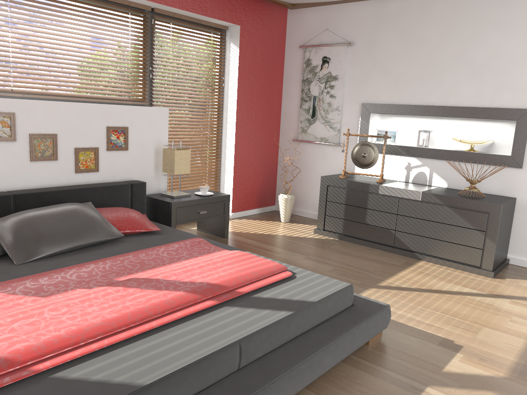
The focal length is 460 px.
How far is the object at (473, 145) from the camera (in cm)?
434.1
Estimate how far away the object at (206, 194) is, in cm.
427.2
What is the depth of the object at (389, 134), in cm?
487.1
